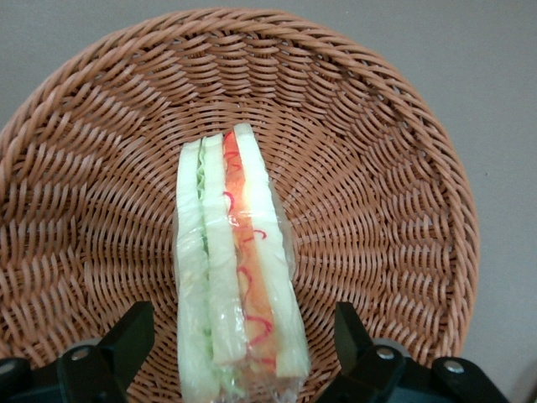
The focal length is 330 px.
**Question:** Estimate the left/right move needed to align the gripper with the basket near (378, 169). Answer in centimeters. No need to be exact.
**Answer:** About 9 cm right, I think.

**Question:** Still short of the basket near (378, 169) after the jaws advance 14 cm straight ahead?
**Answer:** no

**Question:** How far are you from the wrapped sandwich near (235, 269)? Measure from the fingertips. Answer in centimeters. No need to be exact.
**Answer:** Roughly 4 cm.

